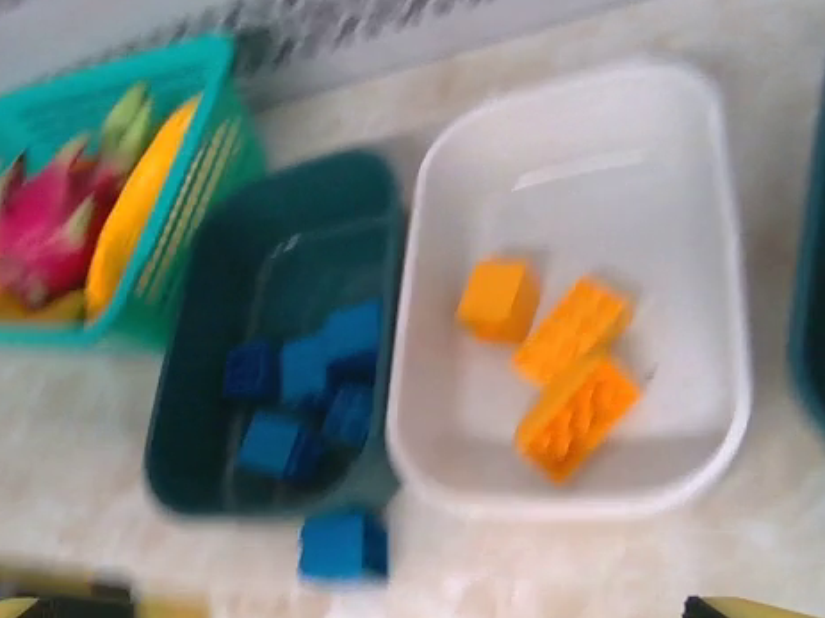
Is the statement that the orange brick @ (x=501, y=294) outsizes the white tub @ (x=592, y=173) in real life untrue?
yes
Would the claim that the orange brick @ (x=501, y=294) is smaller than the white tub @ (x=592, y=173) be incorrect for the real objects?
no
